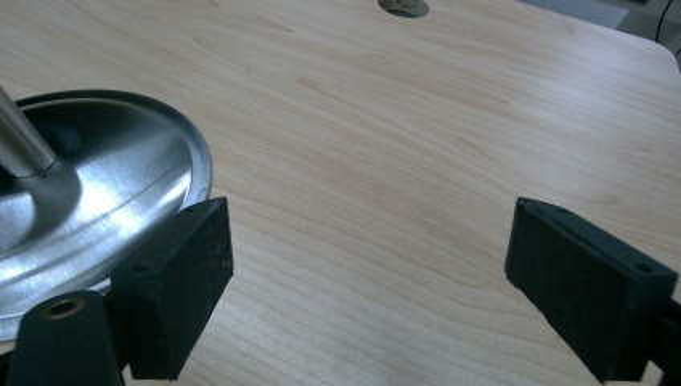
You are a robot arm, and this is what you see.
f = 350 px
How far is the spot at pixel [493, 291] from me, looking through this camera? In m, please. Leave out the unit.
0.156

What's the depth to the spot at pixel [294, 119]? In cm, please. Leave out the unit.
21.3

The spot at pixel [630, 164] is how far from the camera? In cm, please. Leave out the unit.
22.1

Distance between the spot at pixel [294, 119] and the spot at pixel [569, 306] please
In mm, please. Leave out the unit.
171

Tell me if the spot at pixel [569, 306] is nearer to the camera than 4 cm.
Nope

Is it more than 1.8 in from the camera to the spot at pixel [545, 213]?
Yep

